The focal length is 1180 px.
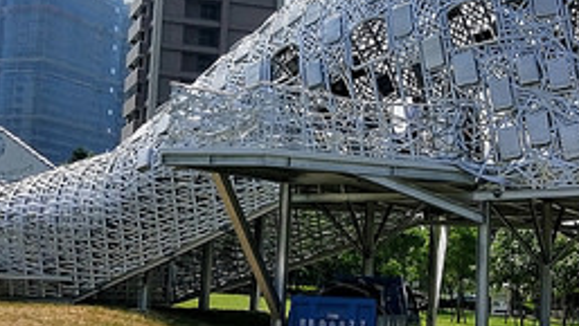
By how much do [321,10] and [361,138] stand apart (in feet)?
19.9

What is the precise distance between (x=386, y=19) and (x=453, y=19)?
2.15 meters

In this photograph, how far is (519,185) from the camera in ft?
113

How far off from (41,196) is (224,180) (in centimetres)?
1429

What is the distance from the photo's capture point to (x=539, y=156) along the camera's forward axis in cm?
3388

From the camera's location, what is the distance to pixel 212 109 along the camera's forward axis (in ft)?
115

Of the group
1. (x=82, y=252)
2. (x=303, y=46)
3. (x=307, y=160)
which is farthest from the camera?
(x=82, y=252)

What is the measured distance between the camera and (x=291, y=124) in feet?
114

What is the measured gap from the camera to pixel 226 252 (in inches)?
2029

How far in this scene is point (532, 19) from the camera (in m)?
34.2

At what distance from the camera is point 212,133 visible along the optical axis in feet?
114

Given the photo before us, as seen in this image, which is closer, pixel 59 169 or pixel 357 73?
pixel 357 73

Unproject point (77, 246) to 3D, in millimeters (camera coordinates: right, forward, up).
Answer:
(-8120, 46479, -3194)

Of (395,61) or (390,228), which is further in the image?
(390,228)

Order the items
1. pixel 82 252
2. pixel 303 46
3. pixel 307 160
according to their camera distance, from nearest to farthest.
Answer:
pixel 307 160 < pixel 303 46 < pixel 82 252

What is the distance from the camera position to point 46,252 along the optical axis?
4722 centimetres

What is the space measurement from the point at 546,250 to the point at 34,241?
20091 mm

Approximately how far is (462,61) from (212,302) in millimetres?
43528

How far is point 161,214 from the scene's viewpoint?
43.9 metres

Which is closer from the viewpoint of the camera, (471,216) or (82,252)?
(471,216)

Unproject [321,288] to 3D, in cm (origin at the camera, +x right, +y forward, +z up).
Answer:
(100, 3700, -392)

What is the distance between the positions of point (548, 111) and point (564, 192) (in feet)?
7.84

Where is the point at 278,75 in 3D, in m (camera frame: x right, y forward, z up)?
(-0.37, 40.34, 3.00)
